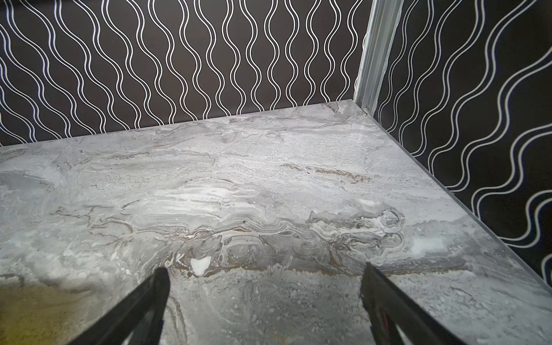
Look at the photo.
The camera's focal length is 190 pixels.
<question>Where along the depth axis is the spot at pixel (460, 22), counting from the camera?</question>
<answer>10.0 in.</answer>
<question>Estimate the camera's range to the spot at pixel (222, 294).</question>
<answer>7.0 in.</answer>
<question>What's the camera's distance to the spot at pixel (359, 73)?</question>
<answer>17.4 in.</answer>
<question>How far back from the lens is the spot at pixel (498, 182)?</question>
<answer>9.2 in.</answer>
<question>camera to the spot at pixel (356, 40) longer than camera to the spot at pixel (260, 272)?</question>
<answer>Yes.</answer>
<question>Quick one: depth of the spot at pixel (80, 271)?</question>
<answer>8.0 in.</answer>
